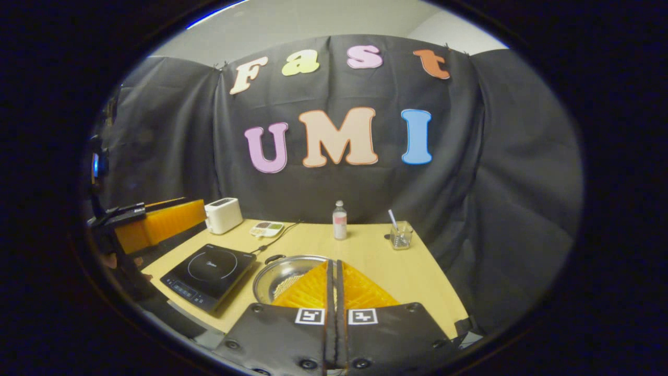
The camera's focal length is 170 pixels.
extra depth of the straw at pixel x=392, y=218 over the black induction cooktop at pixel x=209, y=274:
304 mm
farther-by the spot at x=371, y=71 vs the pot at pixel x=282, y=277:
193 mm
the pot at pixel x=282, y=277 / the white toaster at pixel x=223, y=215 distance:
500 mm
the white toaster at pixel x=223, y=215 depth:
682 mm
